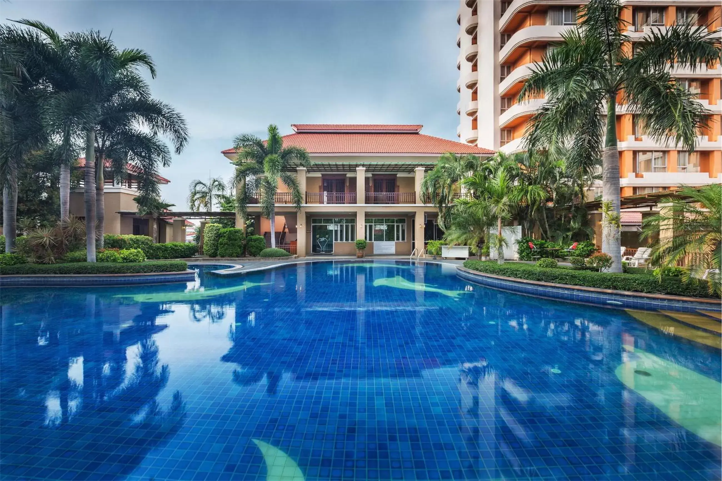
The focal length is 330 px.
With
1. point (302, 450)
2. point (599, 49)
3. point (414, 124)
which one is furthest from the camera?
point (414, 124)

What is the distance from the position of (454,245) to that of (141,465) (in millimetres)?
19710

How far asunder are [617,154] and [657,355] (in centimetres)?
702

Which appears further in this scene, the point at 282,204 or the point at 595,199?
the point at 282,204

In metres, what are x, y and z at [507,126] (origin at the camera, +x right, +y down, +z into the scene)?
(11.32, -8.83, 25.28)

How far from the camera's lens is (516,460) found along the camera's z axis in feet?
8.80

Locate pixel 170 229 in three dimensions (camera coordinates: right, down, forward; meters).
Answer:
(-15.27, -0.84, 26.11)

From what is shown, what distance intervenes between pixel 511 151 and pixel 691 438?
24.1 metres

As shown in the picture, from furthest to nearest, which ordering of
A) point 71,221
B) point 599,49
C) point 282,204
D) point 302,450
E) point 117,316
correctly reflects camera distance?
point 282,204
point 71,221
point 599,49
point 117,316
point 302,450

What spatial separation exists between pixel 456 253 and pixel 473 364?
55.0 feet

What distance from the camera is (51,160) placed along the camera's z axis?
531 inches

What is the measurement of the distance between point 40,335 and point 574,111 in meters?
13.8

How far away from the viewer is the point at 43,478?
97.0 inches

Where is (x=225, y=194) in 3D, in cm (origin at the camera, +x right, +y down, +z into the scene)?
(-1243, -420, 2992)

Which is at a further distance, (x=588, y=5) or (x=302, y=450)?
(x=588, y=5)

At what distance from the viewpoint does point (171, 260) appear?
16.3 m

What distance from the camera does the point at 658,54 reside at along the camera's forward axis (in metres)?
8.71

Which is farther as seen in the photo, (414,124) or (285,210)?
(414,124)

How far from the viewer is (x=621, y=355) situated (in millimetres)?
5086

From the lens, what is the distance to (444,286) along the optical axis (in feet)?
38.7

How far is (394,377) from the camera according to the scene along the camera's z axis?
4.27 m

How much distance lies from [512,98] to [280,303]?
25.2m

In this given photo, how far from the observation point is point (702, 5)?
22453 mm
